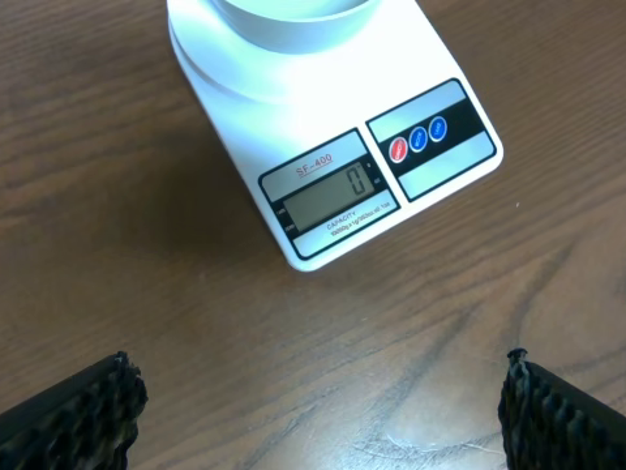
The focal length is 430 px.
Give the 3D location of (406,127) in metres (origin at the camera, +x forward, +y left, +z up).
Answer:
(0.256, -0.057, 0.065)

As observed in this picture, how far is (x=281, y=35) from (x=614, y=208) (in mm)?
239

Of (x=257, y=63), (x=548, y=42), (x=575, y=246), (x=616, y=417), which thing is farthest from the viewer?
(x=548, y=42)

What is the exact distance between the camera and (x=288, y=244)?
0.242 metres

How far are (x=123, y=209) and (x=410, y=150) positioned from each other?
177 mm

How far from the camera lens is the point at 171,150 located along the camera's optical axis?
0.268 meters

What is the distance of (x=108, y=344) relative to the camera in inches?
9.61

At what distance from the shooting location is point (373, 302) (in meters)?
0.254

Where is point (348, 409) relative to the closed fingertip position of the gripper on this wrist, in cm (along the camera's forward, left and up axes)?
(14.7, -1.9, -6.6)

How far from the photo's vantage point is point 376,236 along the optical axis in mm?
262

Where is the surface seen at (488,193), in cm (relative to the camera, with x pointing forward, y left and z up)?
(27.0, -11.4, 2.7)

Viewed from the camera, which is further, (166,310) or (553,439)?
(166,310)

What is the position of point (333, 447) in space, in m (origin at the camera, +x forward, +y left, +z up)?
(0.238, -0.012, -0.120)

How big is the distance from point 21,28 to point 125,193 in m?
0.135

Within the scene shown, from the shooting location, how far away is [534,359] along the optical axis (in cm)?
25.2

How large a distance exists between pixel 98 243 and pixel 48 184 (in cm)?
4.9

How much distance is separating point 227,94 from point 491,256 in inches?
7.40

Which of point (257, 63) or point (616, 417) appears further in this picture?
point (257, 63)

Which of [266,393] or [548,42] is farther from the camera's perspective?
[548,42]

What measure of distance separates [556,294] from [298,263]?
6.43 inches

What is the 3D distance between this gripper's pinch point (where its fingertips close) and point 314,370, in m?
0.157

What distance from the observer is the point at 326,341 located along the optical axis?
0.249 meters

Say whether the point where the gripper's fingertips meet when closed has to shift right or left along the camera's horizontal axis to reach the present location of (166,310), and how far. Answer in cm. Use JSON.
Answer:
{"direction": "left", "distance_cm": 8.7}

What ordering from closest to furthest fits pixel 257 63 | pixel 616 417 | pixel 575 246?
pixel 616 417
pixel 257 63
pixel 575 246

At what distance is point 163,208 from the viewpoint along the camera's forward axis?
0.854ft

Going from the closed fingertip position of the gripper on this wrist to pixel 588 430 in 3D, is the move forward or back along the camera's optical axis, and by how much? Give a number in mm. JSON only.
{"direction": "back", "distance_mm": 22}

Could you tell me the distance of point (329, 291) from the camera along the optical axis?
255 mm
